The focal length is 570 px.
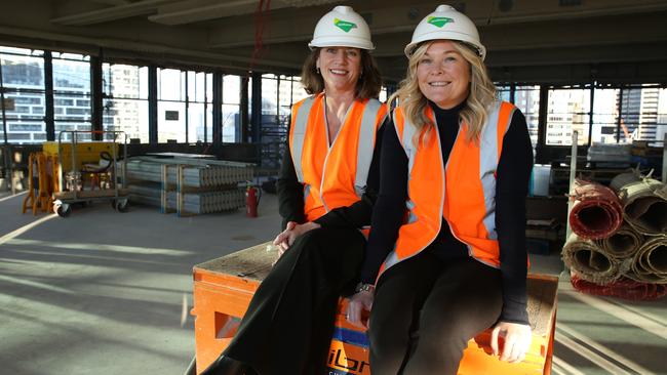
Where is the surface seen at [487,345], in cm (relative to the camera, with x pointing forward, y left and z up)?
(235, -63, -65)

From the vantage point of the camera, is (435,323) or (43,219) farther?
(43,219)

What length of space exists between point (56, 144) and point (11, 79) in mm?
5938

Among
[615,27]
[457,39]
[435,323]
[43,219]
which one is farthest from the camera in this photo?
[615,27]

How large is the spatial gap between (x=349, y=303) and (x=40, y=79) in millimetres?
17692

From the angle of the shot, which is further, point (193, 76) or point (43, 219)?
point (193, 76)

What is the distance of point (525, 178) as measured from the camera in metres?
2.50

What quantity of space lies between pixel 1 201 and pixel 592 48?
17054 mm

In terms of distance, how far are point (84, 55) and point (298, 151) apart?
17.0 metres

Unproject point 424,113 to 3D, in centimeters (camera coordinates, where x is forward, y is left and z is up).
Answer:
(273, -43, 35)

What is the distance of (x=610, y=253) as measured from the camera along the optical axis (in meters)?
6.20

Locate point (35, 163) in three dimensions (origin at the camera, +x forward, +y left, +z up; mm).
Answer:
(12008, 6237, 505)

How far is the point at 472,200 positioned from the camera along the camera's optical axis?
2559mm

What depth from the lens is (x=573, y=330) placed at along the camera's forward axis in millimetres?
5203

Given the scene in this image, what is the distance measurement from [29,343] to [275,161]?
60.7ft

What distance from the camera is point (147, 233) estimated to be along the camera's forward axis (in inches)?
380

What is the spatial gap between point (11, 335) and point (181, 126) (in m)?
17.8

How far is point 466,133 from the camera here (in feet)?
8.49

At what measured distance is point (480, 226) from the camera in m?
2.56

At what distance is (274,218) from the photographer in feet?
38.1

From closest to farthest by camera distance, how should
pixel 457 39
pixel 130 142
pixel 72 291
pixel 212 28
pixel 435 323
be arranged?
1. pixel 435 323
2. pixel 457 39
3. pixel 72 291
4. pixel 212 28
5. pixel 130 142

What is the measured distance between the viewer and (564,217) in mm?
8414

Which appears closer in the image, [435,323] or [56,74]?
[435,323]
